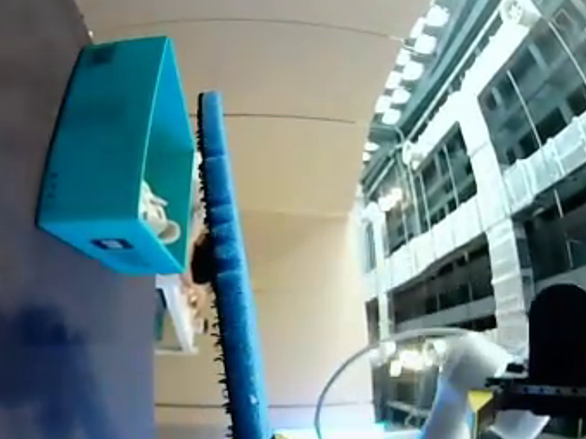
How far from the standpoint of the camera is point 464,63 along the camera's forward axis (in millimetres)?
5894

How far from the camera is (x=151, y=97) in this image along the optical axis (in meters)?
0.435

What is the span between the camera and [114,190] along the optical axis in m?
0.390

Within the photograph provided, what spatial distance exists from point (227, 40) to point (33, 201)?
180.2 cm

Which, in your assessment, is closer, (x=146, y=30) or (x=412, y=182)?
(x=146, y=30)

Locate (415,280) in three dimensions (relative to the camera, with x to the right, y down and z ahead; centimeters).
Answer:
(253.4, 117.6, 715.4)

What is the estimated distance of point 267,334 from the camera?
2.344 meters

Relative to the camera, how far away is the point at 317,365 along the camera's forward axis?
2.279 m

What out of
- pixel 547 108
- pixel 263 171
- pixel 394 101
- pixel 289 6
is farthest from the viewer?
pixel 394 101

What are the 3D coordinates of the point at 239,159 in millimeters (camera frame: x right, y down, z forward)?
(-387, -449, 2673)

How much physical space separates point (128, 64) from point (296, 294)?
2241 millimetres

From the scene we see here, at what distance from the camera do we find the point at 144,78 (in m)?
0.444

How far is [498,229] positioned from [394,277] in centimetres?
289.7

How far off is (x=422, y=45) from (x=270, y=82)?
5104mm

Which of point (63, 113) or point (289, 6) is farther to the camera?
point (289, 6)

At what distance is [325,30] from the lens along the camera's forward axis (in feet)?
5.957

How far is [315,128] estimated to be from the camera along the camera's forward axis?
2.541 m
